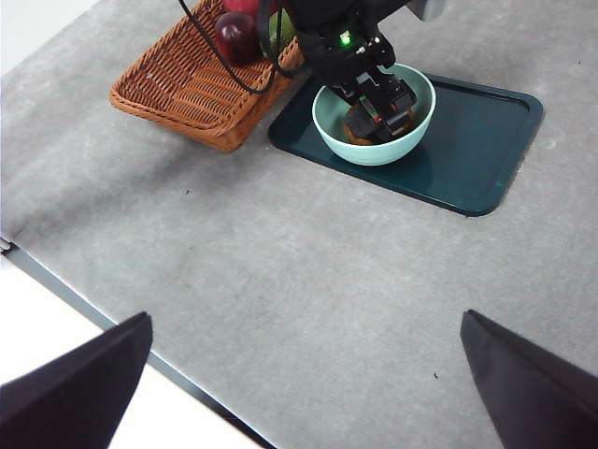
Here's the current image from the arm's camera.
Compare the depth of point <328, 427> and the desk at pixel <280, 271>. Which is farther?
The desk at pixel <280, 271>.
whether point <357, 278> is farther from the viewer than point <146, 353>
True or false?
True.
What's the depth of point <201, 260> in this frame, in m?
0.425 metres.
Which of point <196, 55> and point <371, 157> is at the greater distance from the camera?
Point <196, 55>.
